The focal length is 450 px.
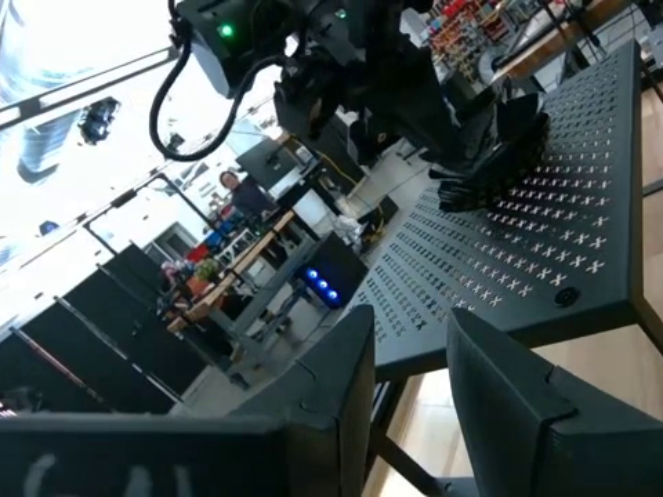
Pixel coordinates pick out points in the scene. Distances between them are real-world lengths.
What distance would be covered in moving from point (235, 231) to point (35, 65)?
1.73m

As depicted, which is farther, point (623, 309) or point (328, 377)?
point (623, 309)

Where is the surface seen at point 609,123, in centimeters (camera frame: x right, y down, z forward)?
(16.1, -7.3, 24.3)

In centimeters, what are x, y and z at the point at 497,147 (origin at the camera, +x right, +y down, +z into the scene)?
(11.6, -7.1, 30.1)

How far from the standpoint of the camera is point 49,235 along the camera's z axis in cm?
371.9

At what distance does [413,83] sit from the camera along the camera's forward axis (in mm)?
344

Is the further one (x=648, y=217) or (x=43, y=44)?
(x=43, y=44)

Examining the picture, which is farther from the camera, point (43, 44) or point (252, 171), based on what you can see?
point (252, 171)

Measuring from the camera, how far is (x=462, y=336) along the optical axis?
0.289 feet

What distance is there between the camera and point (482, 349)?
0.257 ft

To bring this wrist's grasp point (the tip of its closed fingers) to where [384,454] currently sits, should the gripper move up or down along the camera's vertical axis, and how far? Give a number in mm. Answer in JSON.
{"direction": "down", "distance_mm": 156}

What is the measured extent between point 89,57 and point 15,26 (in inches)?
19.19

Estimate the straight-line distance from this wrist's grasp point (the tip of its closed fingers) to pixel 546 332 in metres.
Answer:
0.09

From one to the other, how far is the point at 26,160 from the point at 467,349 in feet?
12.81

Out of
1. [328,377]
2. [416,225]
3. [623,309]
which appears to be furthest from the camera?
[416,225]

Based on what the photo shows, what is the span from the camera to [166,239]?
3893 millimetres

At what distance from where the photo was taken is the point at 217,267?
12.527ft

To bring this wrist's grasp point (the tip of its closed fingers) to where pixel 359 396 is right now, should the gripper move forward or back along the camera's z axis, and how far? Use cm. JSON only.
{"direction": "back", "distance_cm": 3.7}

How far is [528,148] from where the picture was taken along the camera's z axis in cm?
28.9

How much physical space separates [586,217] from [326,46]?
23.9 cm

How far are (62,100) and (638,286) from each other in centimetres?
349.2

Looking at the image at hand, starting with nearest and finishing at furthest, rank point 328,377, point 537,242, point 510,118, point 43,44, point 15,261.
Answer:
point 328,377
point 537,242
point 510,118
point 43,44
point 15,261

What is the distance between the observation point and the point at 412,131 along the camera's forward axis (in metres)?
0.35

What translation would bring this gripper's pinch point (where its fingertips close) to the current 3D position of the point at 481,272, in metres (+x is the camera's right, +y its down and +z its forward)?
(0.058, -0.007, 0.123)

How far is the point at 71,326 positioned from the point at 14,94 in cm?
181.8

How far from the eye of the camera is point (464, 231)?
292 mm

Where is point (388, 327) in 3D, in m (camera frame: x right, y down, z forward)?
(0.036, 0.049, 0.273)
